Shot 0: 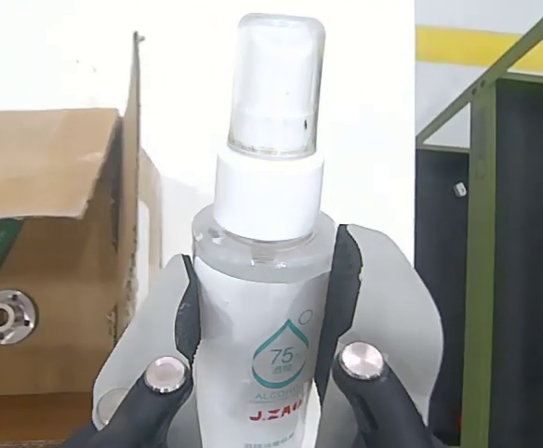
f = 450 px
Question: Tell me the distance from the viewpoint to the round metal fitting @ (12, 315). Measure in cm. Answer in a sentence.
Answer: It's 43.6 centimetres away.

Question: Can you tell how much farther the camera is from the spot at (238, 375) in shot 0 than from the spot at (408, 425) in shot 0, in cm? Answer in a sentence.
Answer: I'd say 4.4 centimetres.

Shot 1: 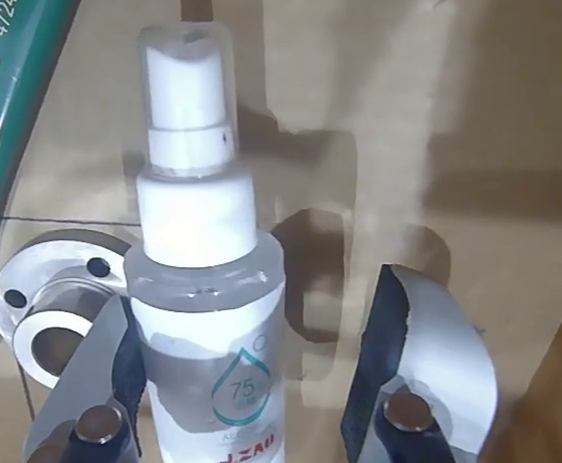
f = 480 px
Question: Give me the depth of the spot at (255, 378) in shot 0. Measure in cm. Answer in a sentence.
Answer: That's 11.8 centimetres.

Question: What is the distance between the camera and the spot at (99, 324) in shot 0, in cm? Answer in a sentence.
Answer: The depth is 45.5 centimetres.

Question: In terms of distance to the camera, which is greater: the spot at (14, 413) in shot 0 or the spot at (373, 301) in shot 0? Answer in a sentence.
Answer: The spot at (14, 413) in shot 0 is the farther one.

